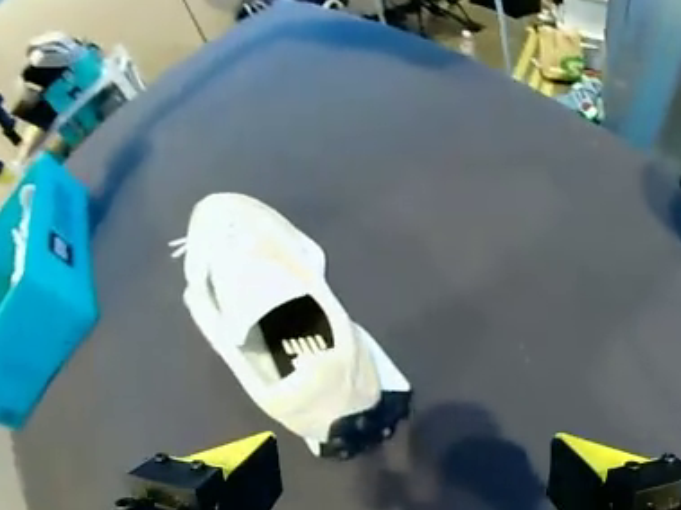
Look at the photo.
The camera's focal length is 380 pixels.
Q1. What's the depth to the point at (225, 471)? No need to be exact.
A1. around 8 centimeters

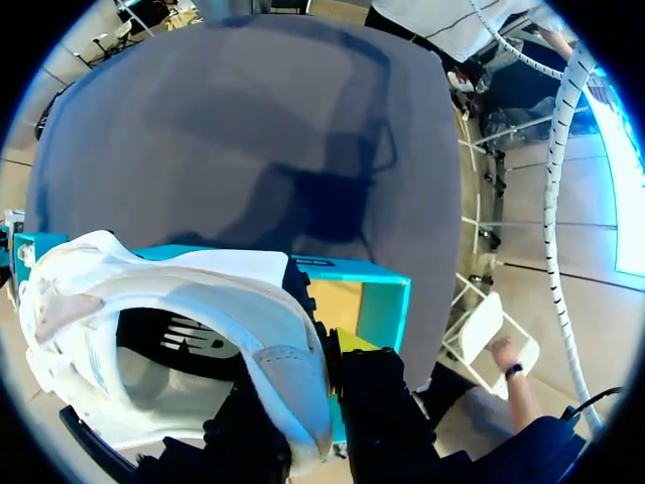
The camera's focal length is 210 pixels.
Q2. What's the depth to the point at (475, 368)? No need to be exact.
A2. around 111 centimeters

